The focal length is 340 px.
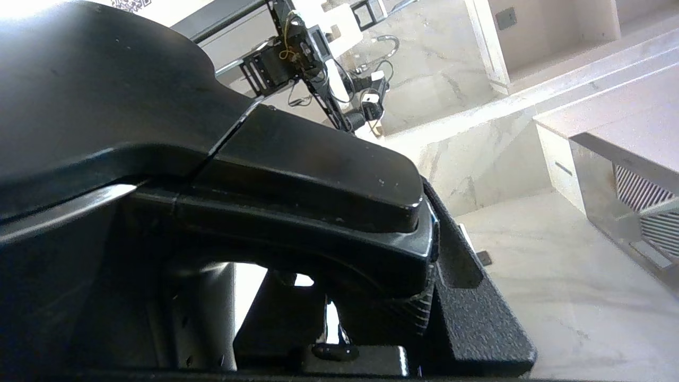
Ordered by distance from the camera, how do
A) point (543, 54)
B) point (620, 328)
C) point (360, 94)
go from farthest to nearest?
point (543, 54)
point (360, 94)
point (620, 328)

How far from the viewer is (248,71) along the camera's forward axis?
3.724 ft

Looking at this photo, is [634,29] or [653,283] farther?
[634,29]

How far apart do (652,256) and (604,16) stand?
1205 millimetres

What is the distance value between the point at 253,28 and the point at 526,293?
1.42m

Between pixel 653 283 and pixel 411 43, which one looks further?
pixel 411 43

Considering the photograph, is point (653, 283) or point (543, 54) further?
point (543, 54)

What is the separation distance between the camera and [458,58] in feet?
5.94

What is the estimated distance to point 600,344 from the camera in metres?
0.82

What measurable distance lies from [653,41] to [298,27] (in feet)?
4.84

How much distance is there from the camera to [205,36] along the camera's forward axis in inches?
56.60

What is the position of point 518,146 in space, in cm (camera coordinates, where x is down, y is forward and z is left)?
(-21.0, 147.1, -76.7)

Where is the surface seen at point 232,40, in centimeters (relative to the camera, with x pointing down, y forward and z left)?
(-66.1, 144.5, 46.6)

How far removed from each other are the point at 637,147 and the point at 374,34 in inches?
50.53

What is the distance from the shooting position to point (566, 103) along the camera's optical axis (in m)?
1.43

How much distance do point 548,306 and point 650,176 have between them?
0.44 metres

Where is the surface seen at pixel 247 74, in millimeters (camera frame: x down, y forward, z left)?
(-406, 1145, 316)

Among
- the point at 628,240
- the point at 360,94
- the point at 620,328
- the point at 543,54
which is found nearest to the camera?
the point at 620,328

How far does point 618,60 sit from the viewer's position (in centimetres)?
144.4

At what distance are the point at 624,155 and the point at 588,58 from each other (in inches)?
28.54

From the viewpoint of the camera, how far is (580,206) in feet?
4.20

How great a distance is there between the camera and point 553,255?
114.0 centimetres

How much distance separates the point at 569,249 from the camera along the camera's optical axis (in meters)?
1.13
